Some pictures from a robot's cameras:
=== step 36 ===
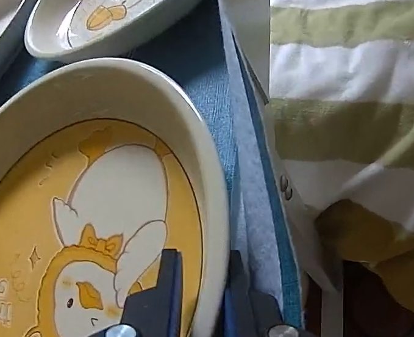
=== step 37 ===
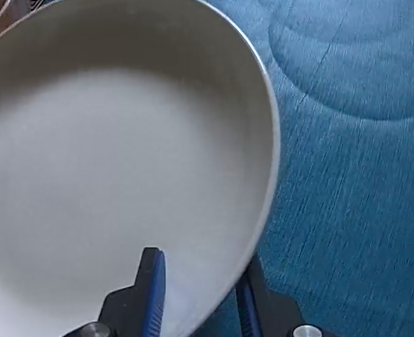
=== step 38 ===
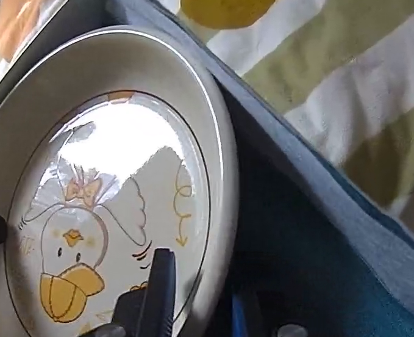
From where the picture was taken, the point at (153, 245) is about 14.1 cm away.
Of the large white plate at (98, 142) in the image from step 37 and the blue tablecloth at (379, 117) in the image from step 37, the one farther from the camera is the blue tablecloth.
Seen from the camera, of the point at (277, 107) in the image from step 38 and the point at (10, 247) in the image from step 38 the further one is the point at (277, 107) in the image from step 38.
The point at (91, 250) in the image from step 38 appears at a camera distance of 15.6 cm.
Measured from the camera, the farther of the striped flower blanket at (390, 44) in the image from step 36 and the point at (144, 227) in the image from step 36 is the striped flower blanket at (390, 44) in the image from step 36.
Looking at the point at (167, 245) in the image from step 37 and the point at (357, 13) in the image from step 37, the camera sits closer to the point at (167, 245) in the image from step 37.
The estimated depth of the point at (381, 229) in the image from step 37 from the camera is 17.7 cm.
